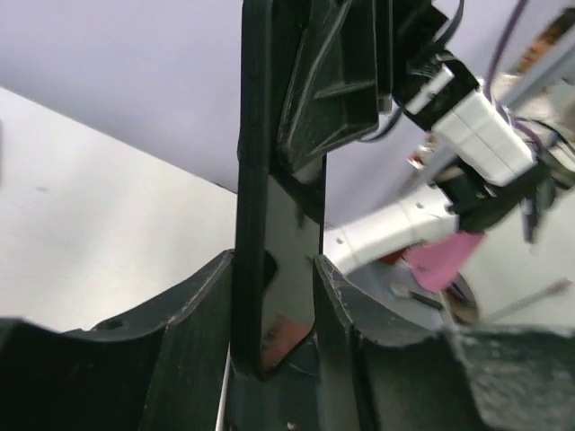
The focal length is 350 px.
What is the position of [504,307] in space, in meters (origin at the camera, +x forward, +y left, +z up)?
(2.266, -1.418, -0.571)

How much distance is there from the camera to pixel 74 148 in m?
0.583

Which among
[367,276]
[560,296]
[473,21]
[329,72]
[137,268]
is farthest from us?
[560,296]

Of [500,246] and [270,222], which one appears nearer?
[270,222]

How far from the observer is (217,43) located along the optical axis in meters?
0.611

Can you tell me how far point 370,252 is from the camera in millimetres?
486

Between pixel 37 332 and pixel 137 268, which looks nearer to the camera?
pixel 37 332

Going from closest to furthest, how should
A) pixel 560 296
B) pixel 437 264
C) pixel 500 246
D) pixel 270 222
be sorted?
1. pixel 270 222
2. pixel 437 264
3. pixel 560 296
4. pixel 500 246

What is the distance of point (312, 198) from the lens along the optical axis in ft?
0.551

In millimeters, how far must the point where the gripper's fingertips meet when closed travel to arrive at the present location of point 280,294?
17

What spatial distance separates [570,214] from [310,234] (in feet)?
8.353

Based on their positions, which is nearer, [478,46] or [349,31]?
[349,31]

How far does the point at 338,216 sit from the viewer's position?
34.58 inches

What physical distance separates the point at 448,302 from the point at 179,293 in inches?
47.13

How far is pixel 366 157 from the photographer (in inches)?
30.55

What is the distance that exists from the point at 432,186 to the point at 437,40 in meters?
0.254

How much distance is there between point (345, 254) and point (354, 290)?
0.387 meters

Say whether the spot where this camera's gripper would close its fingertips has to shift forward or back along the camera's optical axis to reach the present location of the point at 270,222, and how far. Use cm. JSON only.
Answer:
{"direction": "back", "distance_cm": 2.1}

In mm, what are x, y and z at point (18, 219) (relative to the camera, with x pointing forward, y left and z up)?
(454, 348, 0)

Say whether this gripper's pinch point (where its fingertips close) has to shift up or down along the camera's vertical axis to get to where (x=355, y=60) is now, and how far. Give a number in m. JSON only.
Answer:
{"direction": "up", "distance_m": 0.094}

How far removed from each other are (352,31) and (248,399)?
451mm

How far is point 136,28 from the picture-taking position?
584 mm

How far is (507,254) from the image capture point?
7.664 feet

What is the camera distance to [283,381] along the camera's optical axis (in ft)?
1.673

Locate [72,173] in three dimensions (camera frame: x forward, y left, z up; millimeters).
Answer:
(549, 335, 72)

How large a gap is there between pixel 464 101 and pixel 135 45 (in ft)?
1.793

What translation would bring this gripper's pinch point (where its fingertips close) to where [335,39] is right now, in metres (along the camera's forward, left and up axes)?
(0.015, -0.028, 0.101)
